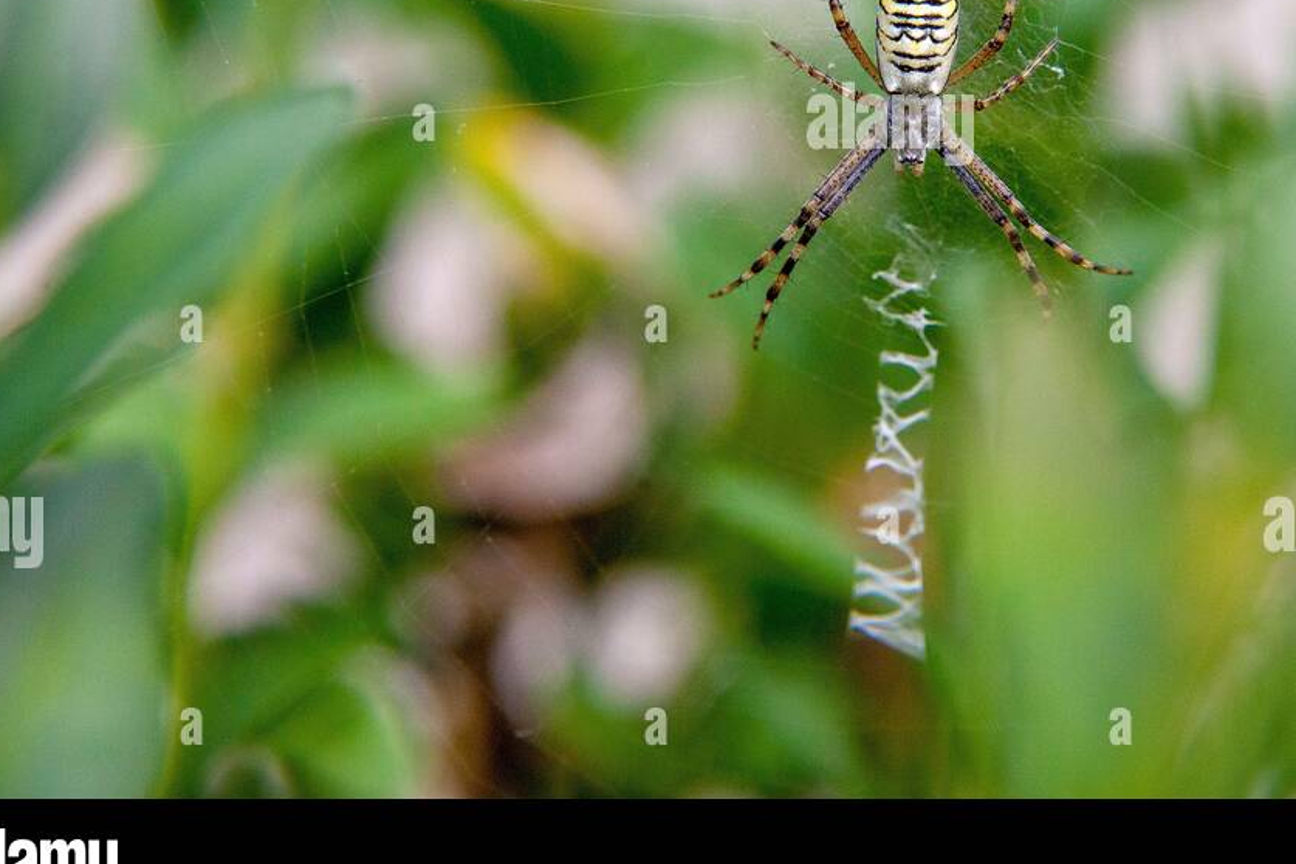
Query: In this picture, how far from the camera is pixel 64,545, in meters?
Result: About 0.149 meters from the camera.
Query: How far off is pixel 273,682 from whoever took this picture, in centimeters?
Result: It's 17.1 centimeters away.
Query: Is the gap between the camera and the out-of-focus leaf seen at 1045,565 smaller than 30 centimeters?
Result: Yes
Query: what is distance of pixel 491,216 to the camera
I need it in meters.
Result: About 0.202 meters.
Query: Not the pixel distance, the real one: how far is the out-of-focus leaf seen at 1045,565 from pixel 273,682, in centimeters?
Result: Around 6.7 centimeters, point to point.
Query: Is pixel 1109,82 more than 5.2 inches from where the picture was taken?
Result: Yes
